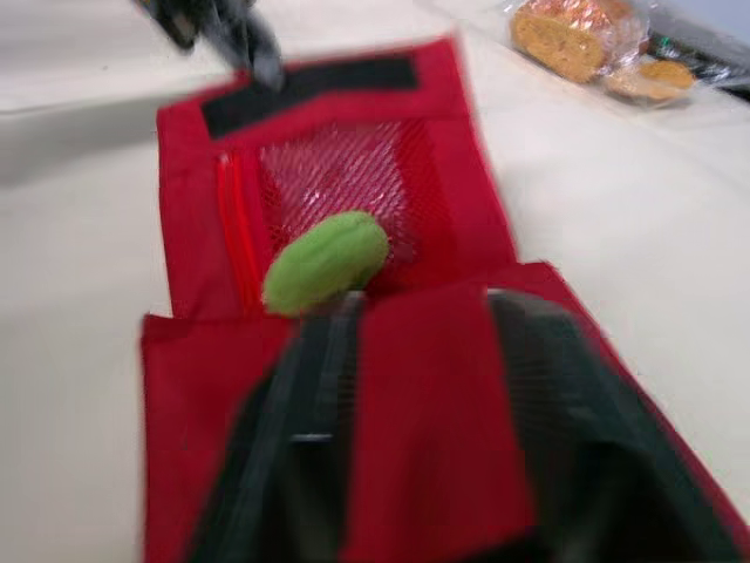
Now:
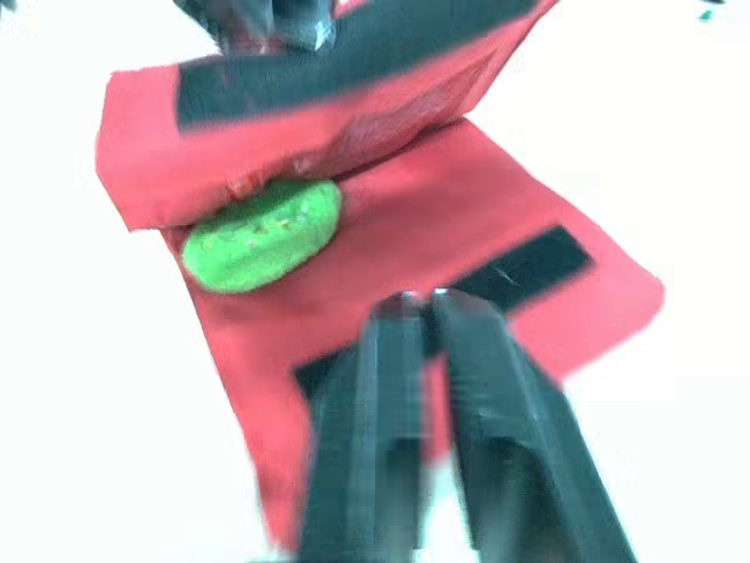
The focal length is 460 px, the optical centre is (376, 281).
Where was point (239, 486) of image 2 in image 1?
out of view
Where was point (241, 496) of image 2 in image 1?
out of view
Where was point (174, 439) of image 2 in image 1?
out of view
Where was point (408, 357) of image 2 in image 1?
on the gripper
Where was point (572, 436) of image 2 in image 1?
on the gripper
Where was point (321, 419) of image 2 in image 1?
on the gripper
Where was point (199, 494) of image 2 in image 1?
out of view
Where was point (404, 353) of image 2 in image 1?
on the gripper
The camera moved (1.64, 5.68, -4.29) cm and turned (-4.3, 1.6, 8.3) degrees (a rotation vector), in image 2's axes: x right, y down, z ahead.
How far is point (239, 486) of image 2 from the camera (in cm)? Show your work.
Same point in image 1: out of view, so can't triangulate
Depth ≈ 17.2 cm
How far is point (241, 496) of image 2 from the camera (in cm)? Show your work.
Same point in image 1: out of view, so can't triangulate
Depth ≈ 17.0 cm
